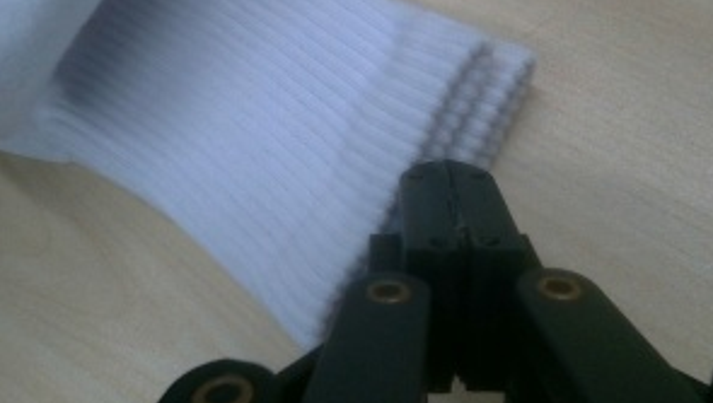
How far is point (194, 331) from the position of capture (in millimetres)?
134

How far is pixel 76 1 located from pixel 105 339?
0.083 m

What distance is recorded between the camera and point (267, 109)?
0.349 ft

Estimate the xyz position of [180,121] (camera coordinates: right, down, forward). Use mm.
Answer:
(-38, -17, 114)

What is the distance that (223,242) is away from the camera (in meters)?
0.109

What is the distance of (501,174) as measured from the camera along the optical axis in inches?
4.53

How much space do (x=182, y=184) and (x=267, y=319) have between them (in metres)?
0.038

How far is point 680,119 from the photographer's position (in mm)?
105

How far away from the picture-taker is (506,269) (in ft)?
0.230

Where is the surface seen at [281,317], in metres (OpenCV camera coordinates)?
(-0.014, 0.021, 0.099)

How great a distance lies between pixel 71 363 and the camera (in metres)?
0.144

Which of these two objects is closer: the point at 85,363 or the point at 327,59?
the point at 327,59

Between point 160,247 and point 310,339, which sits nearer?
point 310,339

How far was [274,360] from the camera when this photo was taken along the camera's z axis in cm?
12.5

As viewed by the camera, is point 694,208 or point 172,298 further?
point 172,298

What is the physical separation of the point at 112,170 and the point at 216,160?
3.7 centimetres

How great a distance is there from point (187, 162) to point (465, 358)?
7.1 centimetres

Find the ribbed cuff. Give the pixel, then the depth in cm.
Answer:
[281, 158], 10.3 cm
